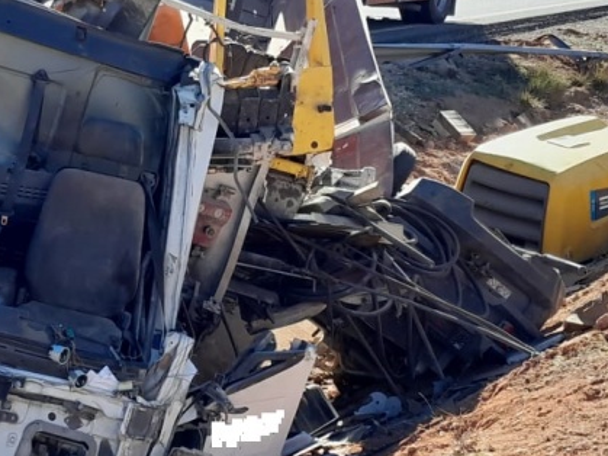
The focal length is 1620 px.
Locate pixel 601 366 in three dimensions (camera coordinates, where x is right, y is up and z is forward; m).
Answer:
(1.35, -0.63, 7.50)

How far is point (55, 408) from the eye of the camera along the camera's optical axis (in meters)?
4.75

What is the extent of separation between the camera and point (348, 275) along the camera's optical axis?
7.74 meters

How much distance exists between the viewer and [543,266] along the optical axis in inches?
350

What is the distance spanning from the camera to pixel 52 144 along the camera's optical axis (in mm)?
5588

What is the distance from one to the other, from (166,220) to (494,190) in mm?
5827

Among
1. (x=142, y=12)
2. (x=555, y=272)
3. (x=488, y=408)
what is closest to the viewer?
(x=142, y=12)

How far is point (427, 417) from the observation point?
26.0 feet

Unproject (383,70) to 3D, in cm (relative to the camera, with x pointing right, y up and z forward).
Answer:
(81, 161, 1658)

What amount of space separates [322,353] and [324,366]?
76 mm

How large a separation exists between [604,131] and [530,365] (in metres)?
4.11

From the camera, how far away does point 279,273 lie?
24.0 ft

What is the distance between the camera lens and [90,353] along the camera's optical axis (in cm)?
488

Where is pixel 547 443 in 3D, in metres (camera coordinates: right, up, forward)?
(0.92, -0.81, 6.21)

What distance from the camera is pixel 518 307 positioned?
8.72m

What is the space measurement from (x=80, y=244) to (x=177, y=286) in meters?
0.35

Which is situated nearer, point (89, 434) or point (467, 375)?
point (89, 434)

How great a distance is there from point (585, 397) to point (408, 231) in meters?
1.83

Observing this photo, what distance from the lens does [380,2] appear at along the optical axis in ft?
65.9

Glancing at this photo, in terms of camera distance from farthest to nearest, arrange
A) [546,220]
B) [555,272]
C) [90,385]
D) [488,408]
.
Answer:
1. [546,220]
2. [555,272]
3. [488,408]
4. [90,385]

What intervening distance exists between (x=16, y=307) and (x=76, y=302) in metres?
0.21

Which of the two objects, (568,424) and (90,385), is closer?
(90,385)

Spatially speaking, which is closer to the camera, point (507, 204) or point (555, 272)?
point (555, 272)
